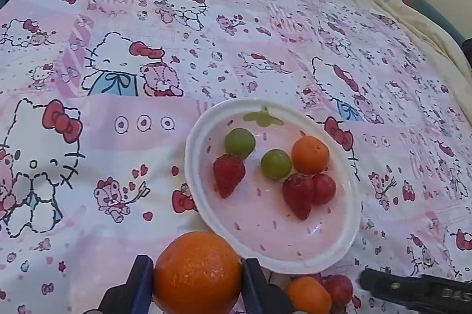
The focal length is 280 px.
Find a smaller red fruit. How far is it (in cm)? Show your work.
Pixel: (228, 168)
Edges: (225, 154), (233, 190)
Size in pixels = √((233 - 225)² + (190 - 154)²) = 37 px
True size ≈ 3.4 cm
Distance from the camera = focal length × true size / size in pixels = 280 × 3.4 / 37 = 25.7 cm
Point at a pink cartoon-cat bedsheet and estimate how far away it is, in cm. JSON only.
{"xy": [44, 172], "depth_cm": 21.3}
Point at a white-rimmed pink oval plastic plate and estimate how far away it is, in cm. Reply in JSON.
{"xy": [255, 221], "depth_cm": 25.9}
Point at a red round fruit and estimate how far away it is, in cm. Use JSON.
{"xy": [323, 185], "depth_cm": 27.0}
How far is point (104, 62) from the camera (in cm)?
28.6
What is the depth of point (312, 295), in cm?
19.7
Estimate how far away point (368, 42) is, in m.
0.516
